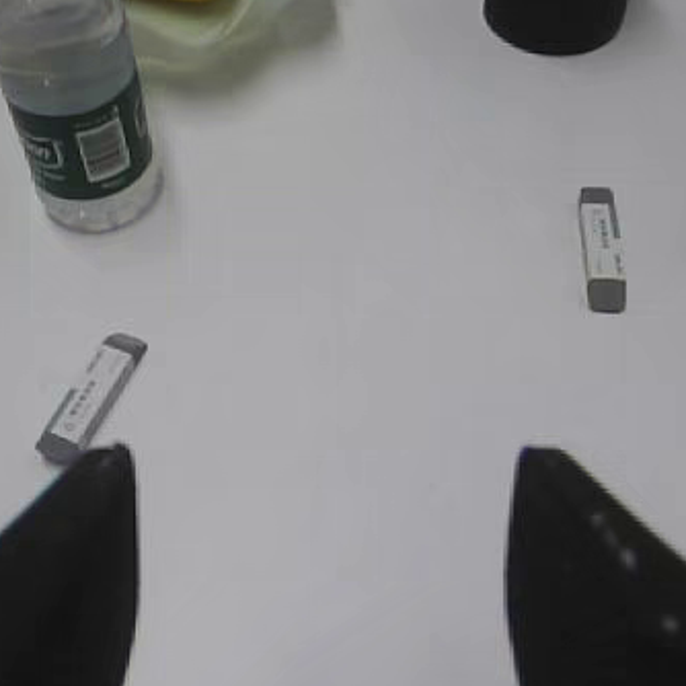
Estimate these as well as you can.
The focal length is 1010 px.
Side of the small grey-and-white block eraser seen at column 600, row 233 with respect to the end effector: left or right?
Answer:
From what I can see, right.
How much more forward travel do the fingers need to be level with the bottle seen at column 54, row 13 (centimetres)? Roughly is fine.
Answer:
The bottle seen at column 54, row 13 is 31 cm ahead.
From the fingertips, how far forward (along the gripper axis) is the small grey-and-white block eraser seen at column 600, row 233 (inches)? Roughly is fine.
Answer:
Estimated 13 in.
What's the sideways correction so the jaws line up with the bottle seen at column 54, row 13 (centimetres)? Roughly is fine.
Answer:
10 cm to the left to line up with the bottle seen at column 54, row 13.
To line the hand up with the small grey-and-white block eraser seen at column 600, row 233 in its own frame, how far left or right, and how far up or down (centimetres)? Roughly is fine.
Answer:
In the tool frame, pointing the fingers straight at the small grey-and-white block eraser seen at column 600, row 233 calls for a shift of 13 cm to the right and 9 cm down.
